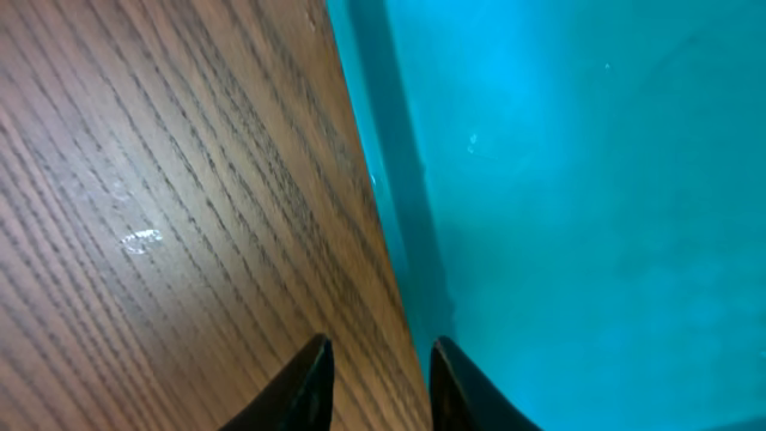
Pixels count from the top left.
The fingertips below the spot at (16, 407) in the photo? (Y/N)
N

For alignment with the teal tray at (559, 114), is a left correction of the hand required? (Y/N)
N

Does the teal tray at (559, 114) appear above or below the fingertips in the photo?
above

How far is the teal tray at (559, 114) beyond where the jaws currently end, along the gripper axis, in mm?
51 mm

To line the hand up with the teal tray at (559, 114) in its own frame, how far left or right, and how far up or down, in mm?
56 mm right and 49 mm up

